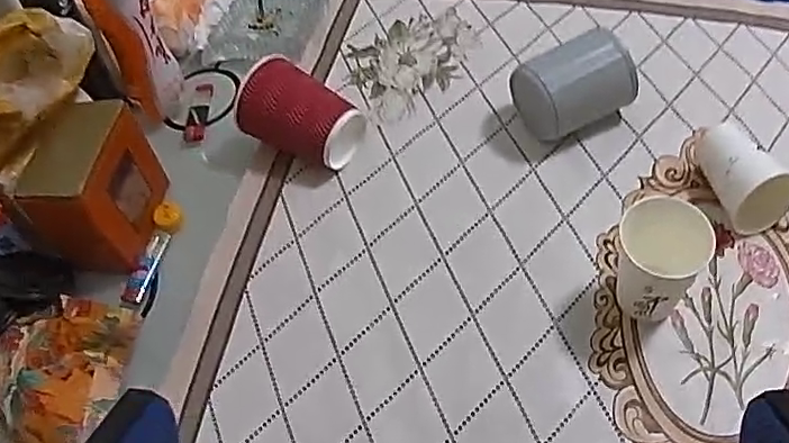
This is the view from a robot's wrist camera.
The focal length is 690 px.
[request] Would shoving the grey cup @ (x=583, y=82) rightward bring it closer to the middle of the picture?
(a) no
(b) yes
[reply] a
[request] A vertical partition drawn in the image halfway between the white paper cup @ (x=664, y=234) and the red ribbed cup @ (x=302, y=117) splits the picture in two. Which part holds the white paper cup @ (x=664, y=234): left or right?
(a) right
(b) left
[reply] a
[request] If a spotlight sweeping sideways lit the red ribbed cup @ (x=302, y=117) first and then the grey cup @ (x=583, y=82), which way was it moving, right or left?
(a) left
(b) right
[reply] b
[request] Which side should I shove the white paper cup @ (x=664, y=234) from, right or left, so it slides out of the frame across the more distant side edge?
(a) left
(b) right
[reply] b
